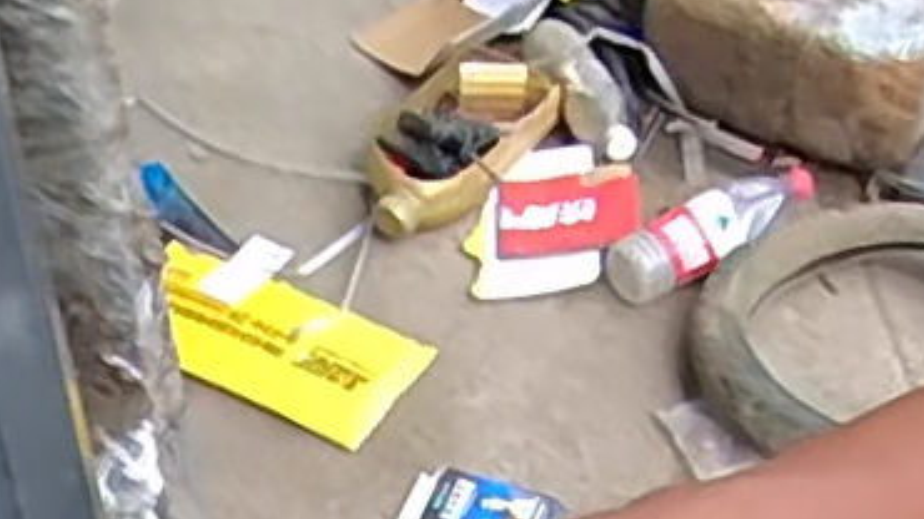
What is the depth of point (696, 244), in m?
1.40
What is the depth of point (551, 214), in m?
1.48
